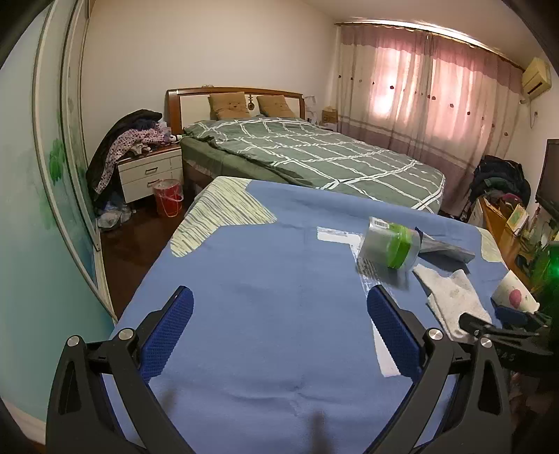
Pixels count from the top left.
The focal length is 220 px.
### What's the z-distance of the nightstand near 150,173 from the camera?
154.1 centimetres

### What is the depth value of the green checked quilt near 314,157?
132.5 centimetres

### What depth would a depth sensor at the camera report for the jar near 391,244?
23.2 centimetres

### Quick check: how far is the nightstand near 150,173 from the green checked quilt near 314,157?
132.9 centimetres

